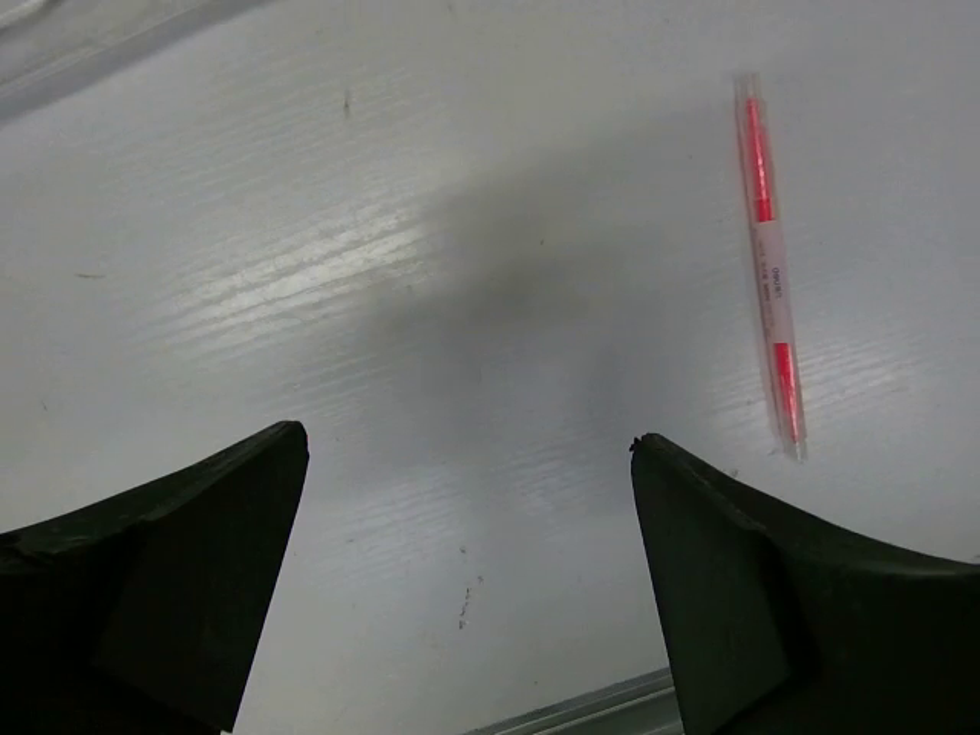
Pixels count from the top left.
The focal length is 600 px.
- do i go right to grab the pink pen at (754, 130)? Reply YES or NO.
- YES
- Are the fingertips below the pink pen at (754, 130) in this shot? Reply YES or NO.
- YES.
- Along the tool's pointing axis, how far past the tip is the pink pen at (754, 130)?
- The forward distance from the fingertips along the tool axis to the pink pen at (754, 130) is 0.132 m.
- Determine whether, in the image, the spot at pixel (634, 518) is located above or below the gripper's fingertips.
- In the image, the spot at pixel (634, 518) is below the gripper's fingertips.
